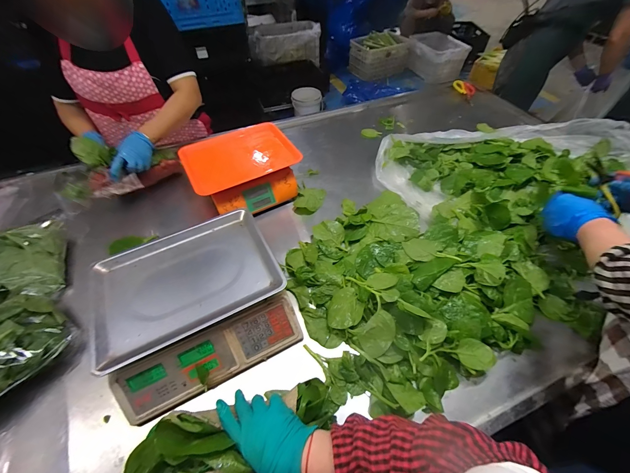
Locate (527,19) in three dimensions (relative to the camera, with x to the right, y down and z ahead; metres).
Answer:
(0.955, -0.975, 1.218)

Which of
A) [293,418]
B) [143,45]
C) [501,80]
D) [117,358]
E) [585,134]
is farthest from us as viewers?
[501,80]

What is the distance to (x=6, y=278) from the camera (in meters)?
0.613

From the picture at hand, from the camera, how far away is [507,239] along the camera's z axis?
2.150 feet

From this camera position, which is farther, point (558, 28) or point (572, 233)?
point (558, 28)

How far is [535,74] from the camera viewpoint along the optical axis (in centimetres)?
127.5

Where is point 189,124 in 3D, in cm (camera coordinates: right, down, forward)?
(-44.6, -39.6, 96.0)

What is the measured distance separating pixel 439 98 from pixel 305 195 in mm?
801

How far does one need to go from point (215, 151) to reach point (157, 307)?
44.3cm

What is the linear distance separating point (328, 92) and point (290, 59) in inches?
16.60

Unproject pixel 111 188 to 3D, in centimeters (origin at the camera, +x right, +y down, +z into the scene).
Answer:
(-55.1, -13.0, 73.5)

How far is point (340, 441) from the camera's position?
1.086ft

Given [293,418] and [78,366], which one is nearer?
[293,418]

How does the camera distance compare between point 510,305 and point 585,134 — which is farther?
point 585,134

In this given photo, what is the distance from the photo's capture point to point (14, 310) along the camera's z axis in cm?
56.2

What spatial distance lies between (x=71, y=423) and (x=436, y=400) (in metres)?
0.654

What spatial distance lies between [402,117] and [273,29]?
6.205 feet

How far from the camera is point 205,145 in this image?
774 millimetres

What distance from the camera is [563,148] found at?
2.794 ft

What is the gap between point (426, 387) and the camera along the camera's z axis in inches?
19.14

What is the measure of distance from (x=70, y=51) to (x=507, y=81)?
5.666ft

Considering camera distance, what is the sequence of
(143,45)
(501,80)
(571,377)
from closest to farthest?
(571,377) → (143,45) → (501,80)

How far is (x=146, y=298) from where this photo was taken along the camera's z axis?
1.735ft
